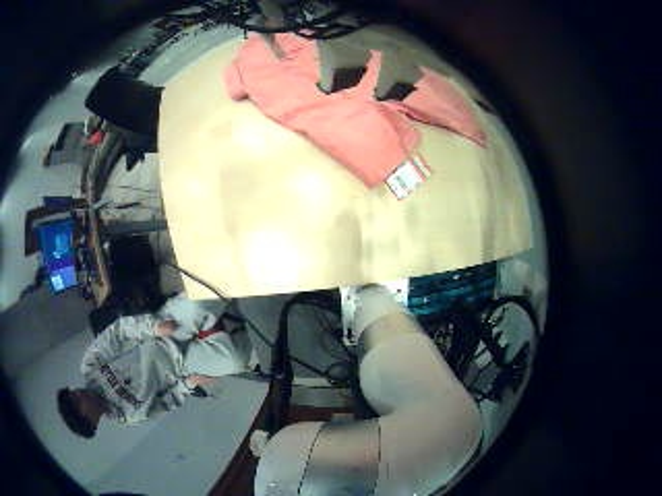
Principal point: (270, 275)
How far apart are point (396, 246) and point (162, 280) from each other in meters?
2.122

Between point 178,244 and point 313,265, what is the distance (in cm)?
32.1

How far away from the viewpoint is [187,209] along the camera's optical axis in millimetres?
310

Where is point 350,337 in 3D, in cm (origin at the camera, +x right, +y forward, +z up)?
(17.7, 30.2, -13.9)

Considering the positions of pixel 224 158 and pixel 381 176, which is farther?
pixel 224 158

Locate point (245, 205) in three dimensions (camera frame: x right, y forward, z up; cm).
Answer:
(-4.5, 26.1, 12.5)

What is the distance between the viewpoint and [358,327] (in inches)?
7.50

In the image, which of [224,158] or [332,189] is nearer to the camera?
[332,189]

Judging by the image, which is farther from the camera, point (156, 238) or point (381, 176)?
point (156, 238)

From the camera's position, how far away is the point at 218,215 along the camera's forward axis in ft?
0.939

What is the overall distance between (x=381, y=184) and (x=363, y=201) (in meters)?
0.041

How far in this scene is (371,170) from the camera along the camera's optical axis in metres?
0.161

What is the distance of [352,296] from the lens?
0.268 metres

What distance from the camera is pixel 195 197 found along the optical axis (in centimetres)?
29.3

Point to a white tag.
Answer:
(404, 180)

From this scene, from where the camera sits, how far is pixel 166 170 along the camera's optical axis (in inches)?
11.93

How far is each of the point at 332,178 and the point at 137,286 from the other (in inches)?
82.34

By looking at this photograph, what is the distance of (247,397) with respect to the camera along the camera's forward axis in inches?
49.17
